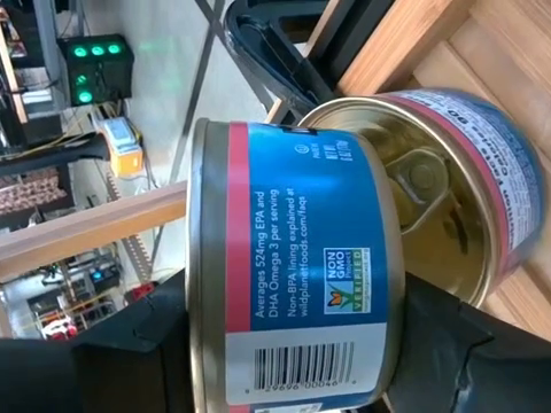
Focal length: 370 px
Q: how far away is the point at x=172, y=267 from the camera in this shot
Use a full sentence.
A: Along the camera's viewing axis, the point at x=172, y=267 is 340.6 cm out.
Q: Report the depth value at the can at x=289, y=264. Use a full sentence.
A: In this image, the depth of the can at x=289, y=264 is roughly 7.4 cm.
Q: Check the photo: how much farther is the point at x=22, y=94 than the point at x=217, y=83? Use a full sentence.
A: Relative to the camera, the point at x=22, y=94 is deeper than the point at x=217, y=83 by 104.8 cm.
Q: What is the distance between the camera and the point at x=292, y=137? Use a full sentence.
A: The distance from the camera to the point at x=292, y=137 comes out to 9.2 cm.
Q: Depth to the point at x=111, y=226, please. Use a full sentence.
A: The point at x=111, y=226 sits 14.4 cm from the camera.
